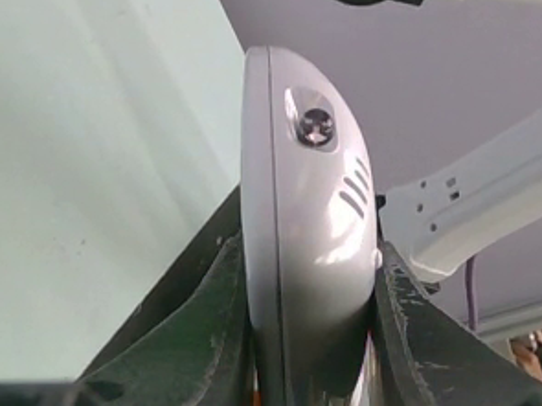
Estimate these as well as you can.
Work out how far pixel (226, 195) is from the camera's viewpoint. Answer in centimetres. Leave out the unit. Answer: 64.7
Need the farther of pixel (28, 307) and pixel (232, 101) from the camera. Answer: pixel (232, 101)
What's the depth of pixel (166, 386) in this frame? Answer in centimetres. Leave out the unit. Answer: 7.8
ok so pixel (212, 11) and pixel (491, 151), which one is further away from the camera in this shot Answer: pixel (212, 11)
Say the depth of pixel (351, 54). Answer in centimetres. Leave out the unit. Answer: 82.9
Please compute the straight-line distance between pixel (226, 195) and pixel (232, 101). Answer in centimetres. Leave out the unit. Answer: 12.2
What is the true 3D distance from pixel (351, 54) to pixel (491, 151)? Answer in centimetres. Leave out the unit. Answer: 39.1
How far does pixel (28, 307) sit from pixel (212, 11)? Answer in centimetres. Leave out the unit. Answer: 43.9
